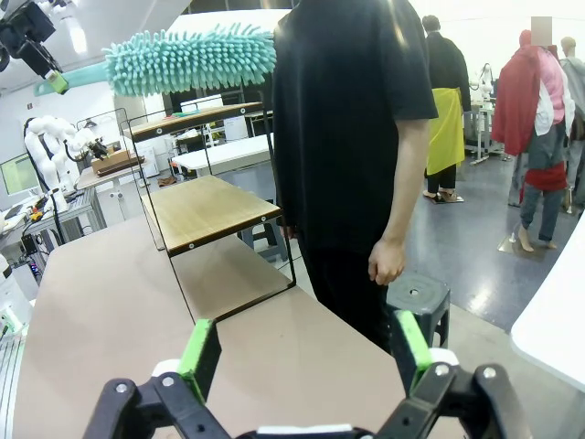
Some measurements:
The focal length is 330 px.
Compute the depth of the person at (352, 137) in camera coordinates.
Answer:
0.62 meters
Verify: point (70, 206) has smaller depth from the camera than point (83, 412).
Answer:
Nope
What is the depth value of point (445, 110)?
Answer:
2.26 meters
